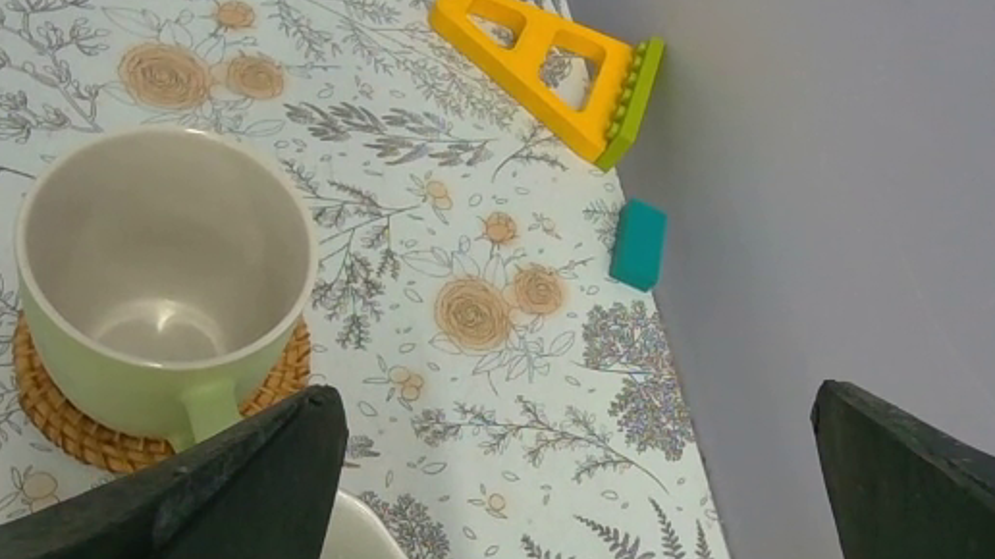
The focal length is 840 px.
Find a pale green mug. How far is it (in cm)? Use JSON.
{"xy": [168, 247], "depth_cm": 29.5}
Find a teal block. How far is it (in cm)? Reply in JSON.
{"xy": [639, 234], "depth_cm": 47.2}
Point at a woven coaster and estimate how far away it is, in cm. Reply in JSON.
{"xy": [112, 450], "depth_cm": 30.4}
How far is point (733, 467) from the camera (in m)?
0.470
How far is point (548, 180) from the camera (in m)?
0.474
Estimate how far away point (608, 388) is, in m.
0.428
